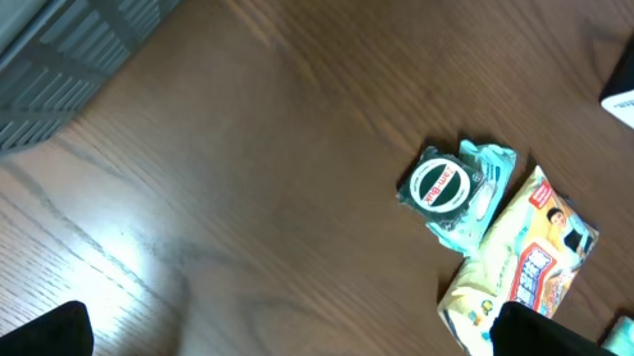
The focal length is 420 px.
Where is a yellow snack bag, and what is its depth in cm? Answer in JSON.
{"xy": [539, 238], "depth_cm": 43.5}
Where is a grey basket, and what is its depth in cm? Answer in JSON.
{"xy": [48, 62], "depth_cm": 20.3}
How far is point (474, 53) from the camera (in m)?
0.440
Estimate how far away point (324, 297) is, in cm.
43.8
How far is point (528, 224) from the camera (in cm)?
43.2
